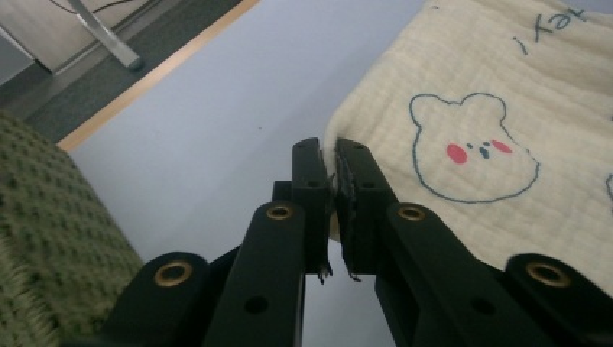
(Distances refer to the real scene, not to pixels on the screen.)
how far apart the spot at (376, 245) and the spot at (164, 262)
Estimated: 5.2 cm.
Compute the depth difference, the spot at (101, 91) minus the spot at (435, 326).
Something like 118.8 cm.
Tell me which of the spot at (548, 125) and the spot at (164, 262) is more distant from the lens.
The farther one is the spot at (548, 125).
